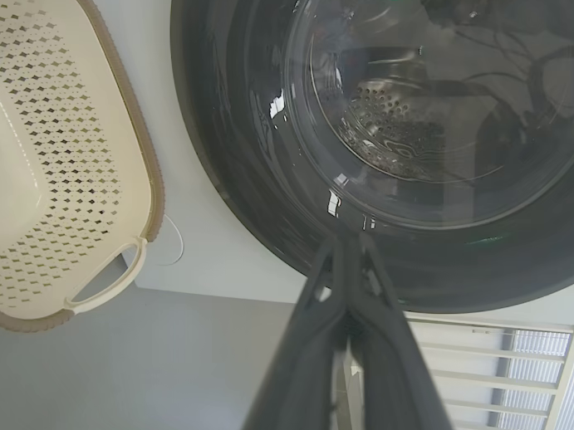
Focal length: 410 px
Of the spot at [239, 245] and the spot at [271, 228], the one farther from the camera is the spot at [239, 245].
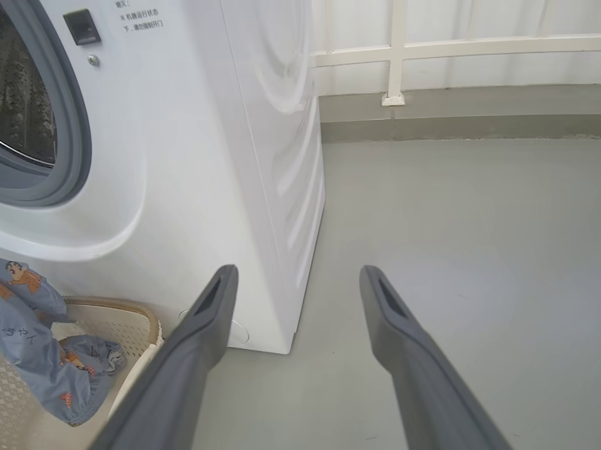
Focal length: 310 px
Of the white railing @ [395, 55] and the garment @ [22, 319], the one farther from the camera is the white railing.
